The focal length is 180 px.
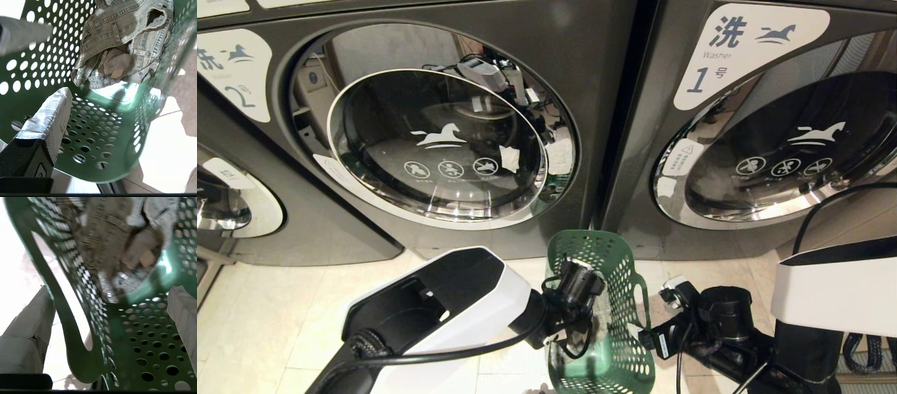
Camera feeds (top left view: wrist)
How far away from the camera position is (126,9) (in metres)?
0.45

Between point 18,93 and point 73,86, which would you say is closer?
point 18,93

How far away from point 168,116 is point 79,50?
1.105ft

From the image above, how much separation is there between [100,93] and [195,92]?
295mm

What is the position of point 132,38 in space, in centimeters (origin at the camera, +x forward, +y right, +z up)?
(42.7, 8.6, 14.9)

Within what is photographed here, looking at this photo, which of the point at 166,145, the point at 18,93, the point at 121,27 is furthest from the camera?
the point at 166,145

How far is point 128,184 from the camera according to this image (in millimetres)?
581

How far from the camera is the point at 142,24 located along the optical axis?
414 mm

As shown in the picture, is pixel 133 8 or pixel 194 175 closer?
pixel 133 8

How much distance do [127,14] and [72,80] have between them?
247 mm

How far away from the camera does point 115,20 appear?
0.46 metres

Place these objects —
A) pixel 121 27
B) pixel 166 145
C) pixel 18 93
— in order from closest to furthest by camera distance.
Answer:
pixel 18 93, pixel 121 27, pixel 166 145

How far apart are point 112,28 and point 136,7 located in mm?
79

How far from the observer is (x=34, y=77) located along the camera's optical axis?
1.372 ft

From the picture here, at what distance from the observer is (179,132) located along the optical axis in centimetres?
51.8

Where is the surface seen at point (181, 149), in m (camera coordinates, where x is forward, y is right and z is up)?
(0.519, 0.260, -0.162)

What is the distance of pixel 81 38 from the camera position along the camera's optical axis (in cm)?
51.4

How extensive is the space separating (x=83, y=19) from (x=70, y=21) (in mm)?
54

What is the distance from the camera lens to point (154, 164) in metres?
0.55

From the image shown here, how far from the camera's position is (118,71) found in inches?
18.84

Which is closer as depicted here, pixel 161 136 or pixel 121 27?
pixel 121 27

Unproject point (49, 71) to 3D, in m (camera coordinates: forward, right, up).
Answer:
(0.453, -0.119, 0.067)

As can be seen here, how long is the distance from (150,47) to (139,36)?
0.04 meters
